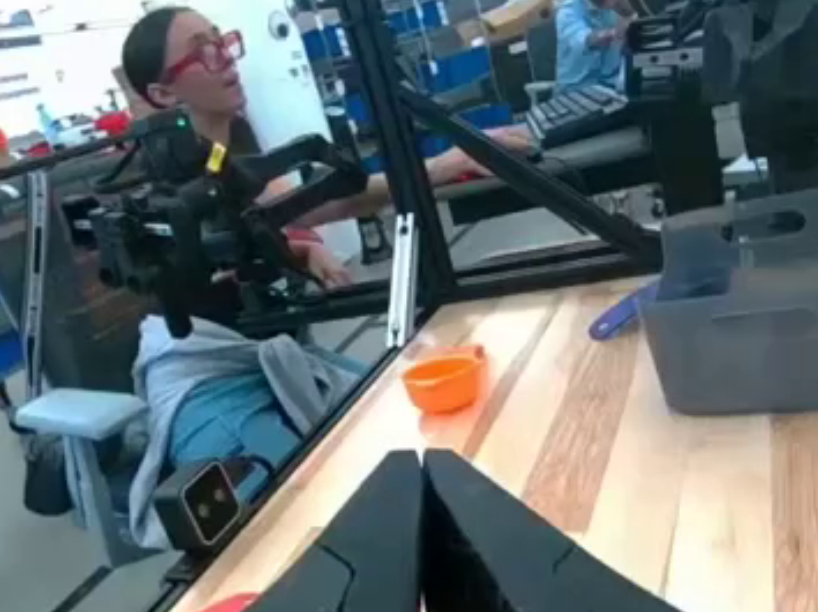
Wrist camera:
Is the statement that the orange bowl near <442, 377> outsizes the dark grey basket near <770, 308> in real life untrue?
yes
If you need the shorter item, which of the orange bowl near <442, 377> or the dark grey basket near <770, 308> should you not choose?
the dark grey basket
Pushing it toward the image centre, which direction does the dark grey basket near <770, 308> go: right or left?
left
